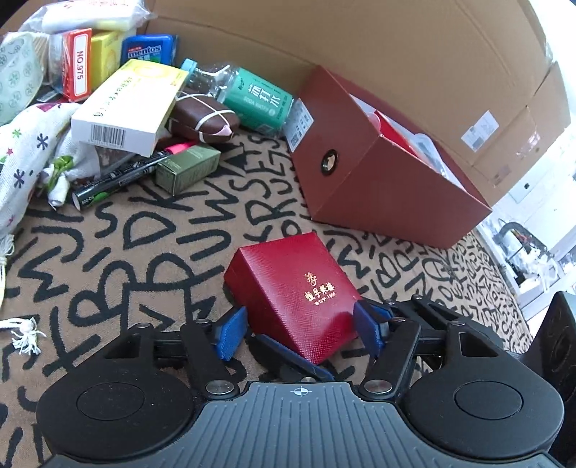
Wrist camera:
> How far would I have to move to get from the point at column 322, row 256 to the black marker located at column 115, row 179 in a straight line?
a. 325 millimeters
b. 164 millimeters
b
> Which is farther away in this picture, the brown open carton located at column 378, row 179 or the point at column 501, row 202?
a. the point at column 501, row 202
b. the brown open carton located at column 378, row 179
a
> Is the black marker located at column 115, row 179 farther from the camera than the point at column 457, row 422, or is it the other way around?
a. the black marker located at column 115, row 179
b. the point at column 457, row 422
a
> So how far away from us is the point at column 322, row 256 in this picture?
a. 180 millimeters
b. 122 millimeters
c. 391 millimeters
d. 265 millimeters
a
